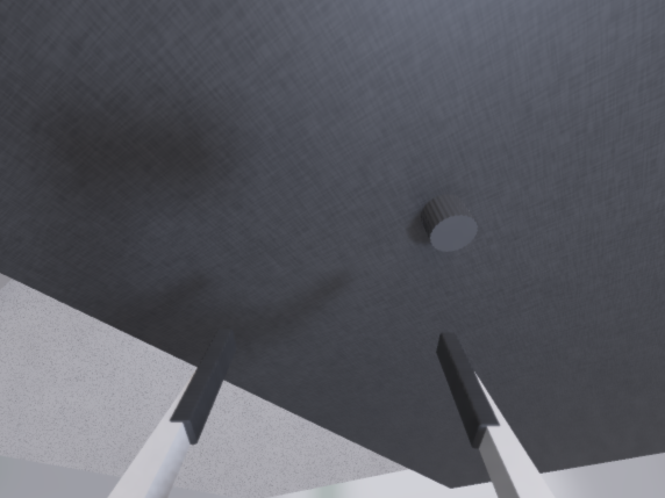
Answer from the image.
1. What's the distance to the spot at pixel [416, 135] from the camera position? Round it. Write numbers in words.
sixteen centimetres
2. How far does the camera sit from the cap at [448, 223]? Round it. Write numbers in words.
seventeen centimetres
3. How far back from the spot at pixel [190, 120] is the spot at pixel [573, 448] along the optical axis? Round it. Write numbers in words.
forty-four centimetres
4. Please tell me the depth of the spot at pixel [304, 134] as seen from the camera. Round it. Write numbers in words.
sixteen centimetres
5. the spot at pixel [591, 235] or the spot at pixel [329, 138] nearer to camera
the spot at pixel [329, 138]
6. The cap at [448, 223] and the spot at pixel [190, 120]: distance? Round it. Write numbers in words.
fifteen centimetres
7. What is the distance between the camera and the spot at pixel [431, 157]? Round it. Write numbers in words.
seventeen centimetres
